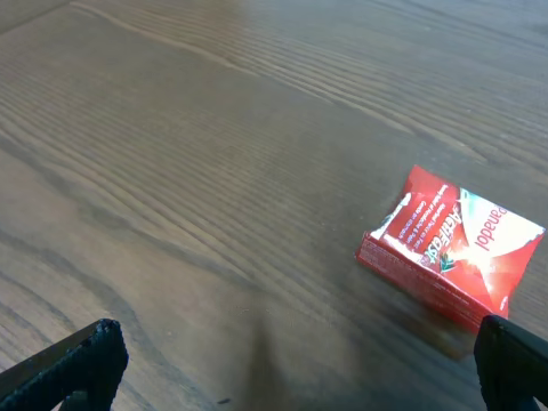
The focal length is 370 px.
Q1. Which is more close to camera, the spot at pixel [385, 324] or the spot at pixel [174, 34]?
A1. The spot at pixel [385, 324] is the nearer one.

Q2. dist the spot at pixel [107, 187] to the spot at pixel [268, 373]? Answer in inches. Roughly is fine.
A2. Just about 7 inches.

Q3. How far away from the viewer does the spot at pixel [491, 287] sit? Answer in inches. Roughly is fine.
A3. About 7 inches.

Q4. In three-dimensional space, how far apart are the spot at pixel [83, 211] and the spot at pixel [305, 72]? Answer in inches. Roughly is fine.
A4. roughly 9 inches

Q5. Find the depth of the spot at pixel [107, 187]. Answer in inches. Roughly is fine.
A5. About 11 inches from the camera.

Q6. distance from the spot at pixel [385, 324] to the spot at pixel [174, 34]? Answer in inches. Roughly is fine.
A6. That's roughly 15 inches.

